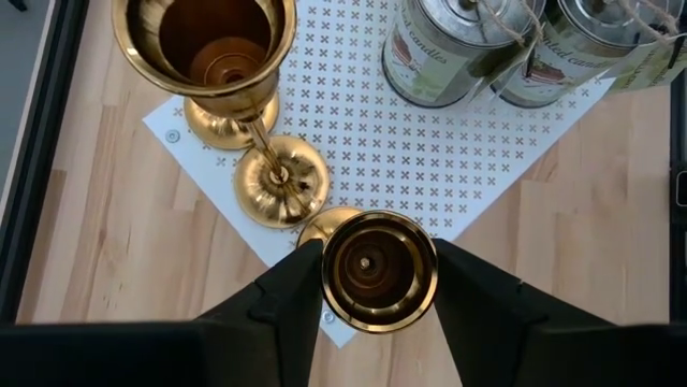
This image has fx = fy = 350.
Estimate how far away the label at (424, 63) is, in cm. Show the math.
True size ≈ 5.1 cm
Opposite edges: (392, 30), (446, 87)
Apparent size = √((446 - 392)² + (87 - 30)²) = 79 px
Distance from the camera = focal length × true size / apparent size = 350 × 5.1 / 79 = 22.6 cm
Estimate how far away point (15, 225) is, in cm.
34.7
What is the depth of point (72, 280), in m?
0.360
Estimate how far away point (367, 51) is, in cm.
27.2
